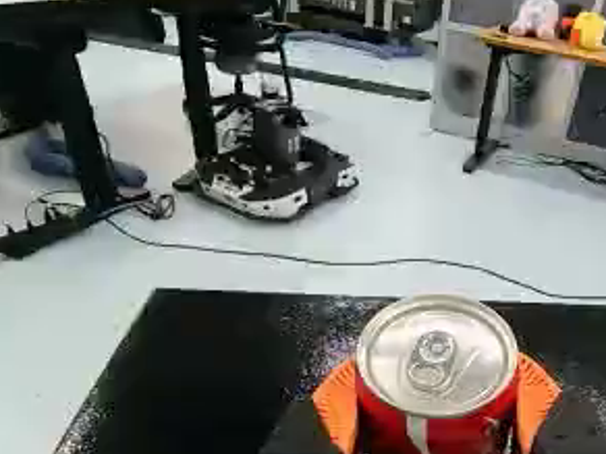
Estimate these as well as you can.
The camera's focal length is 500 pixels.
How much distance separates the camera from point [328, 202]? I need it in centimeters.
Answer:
Somewhere near 240.4 cm.
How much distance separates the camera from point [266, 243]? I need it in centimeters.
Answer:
Somewhere near 207.5 cm.
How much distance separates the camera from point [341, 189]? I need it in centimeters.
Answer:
Somewhere near 242.2 cm.
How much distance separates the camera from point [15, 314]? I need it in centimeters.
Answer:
Somewhere near 172.6 cm.
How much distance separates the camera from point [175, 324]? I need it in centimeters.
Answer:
Somewhere near 40.2 cm.
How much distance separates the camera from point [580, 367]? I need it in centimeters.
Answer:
Somewhere near 33.4 cm.
